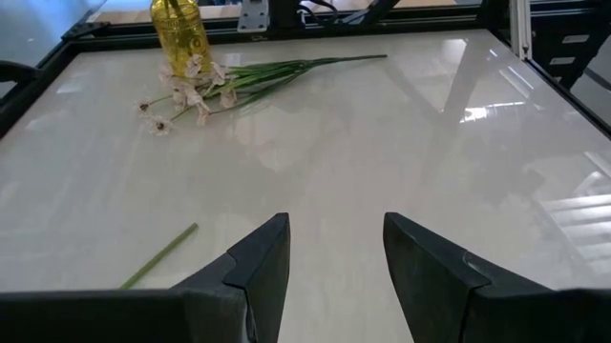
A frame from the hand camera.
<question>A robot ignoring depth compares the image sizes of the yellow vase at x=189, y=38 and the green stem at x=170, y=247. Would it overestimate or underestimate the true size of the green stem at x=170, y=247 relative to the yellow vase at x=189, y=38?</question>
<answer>overestimate</answer>
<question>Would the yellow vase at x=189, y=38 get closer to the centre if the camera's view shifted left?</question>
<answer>yes</answer>
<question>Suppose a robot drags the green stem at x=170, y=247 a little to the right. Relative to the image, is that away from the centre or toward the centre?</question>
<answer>toward the centre</answer>
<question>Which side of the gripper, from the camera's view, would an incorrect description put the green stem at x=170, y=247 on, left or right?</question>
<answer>right</answer>
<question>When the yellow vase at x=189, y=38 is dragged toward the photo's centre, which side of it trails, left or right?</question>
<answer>left</answer>
